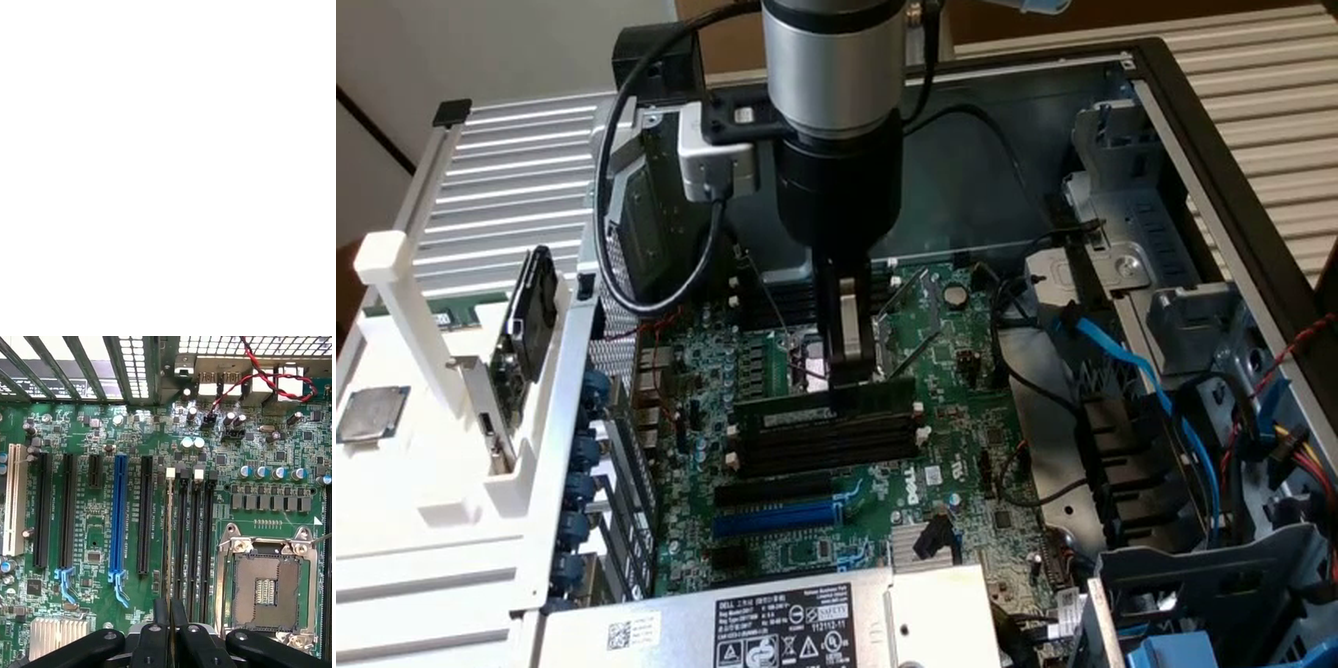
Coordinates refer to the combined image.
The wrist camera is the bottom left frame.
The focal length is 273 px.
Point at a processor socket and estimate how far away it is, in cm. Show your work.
Location: (266, 585)
Opposite edges: (265, 630), (268, 554)
Size in the image = sqrt((268 - 265)^2 + (630 - 554)^2) = 76 px
Physical size ≈ 5.9 cm
Depth = focal length * physical size / size in the image = 273 * 5.9 / 76 = 21.2 cm
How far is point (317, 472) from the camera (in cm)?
21.0
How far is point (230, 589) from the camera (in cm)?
21.1
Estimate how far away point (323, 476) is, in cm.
21.0
